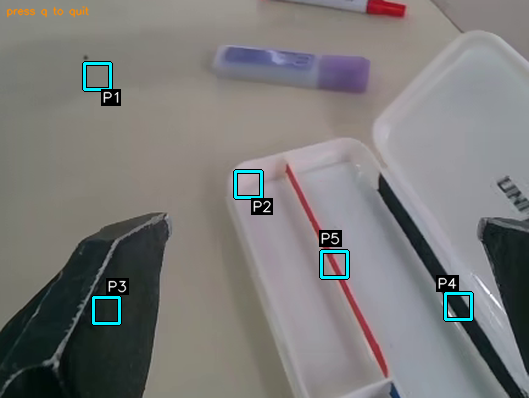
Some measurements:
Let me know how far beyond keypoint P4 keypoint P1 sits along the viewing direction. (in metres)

0.130

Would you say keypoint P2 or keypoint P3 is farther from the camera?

keypoint P2

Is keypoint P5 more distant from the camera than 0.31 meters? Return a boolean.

False

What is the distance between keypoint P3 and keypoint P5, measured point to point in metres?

0.179

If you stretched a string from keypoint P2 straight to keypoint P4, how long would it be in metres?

0.131

